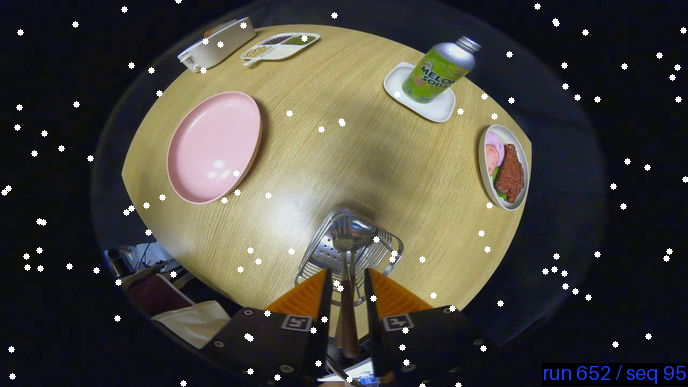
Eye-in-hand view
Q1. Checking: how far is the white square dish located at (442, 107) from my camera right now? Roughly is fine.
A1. 247 mm.

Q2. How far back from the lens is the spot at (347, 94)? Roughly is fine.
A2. 238 mm.

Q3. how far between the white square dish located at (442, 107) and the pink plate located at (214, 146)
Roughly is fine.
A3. 407 mm.

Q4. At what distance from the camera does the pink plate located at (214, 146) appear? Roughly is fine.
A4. 215 mm.

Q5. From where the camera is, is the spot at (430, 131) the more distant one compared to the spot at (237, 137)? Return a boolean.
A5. True

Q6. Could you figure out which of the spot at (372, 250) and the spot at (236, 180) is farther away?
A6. The spot at (372, 250).

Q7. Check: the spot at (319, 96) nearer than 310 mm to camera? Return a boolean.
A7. True

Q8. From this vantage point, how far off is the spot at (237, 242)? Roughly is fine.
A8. 234 mm.

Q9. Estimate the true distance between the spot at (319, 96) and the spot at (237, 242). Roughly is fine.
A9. 297 mm.

